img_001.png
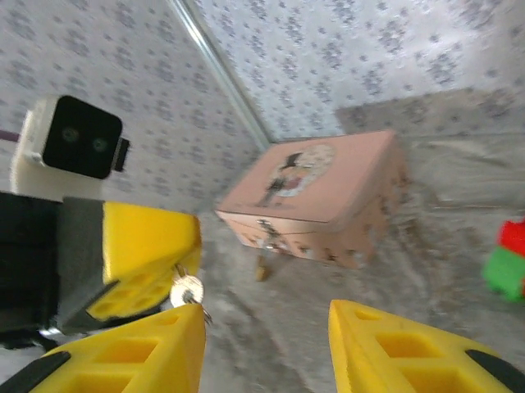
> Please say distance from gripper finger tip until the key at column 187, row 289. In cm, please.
Approximately 2.8 cm.
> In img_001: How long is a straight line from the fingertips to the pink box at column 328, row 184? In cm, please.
32.0 cm from the fingertips.
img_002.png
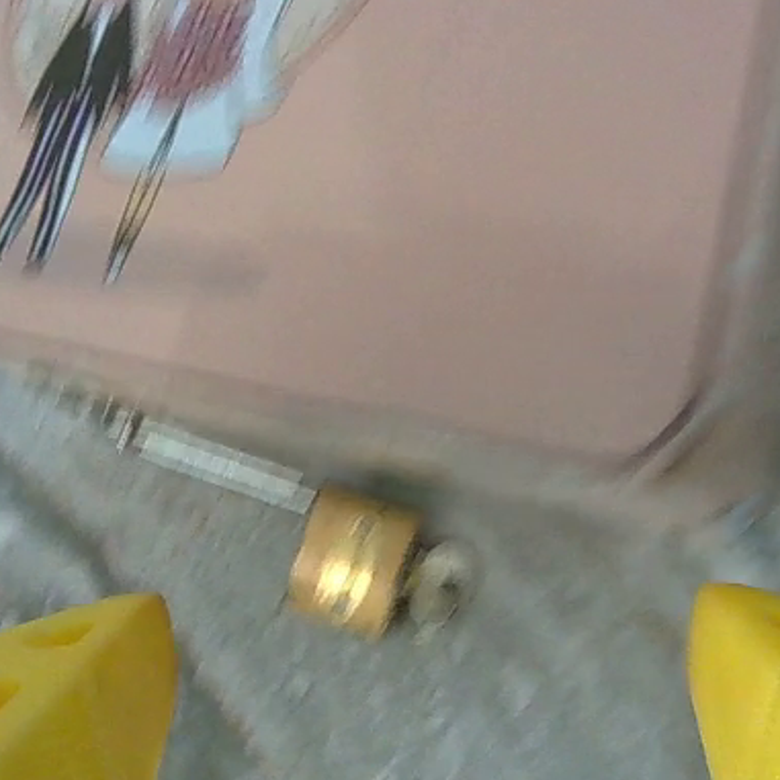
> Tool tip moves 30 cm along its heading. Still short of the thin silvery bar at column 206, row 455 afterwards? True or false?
False
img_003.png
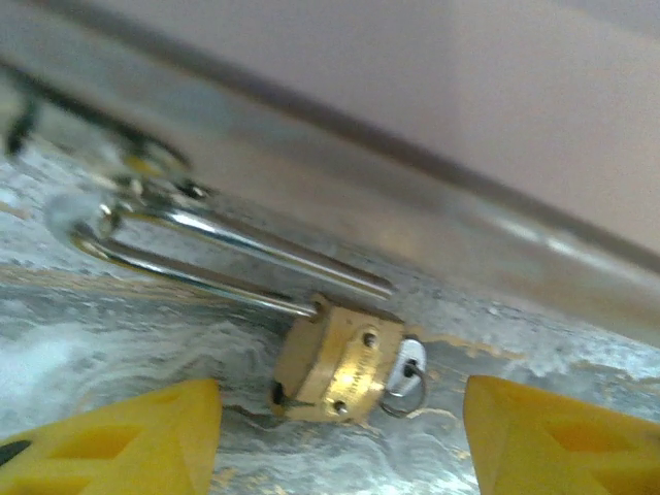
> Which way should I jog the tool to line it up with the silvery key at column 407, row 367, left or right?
Hmm, right.
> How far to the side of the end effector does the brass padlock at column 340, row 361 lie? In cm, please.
It's 0.1 cm right.
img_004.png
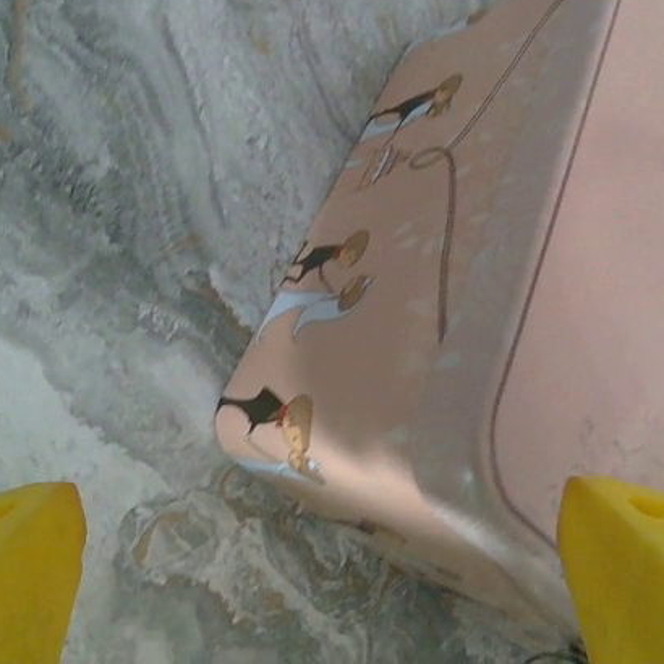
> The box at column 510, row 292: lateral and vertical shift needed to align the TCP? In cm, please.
Needs 3.9 cm right and 1.5 cm up to point at the box at column 510, row 292.
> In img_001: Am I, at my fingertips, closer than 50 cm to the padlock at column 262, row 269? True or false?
True
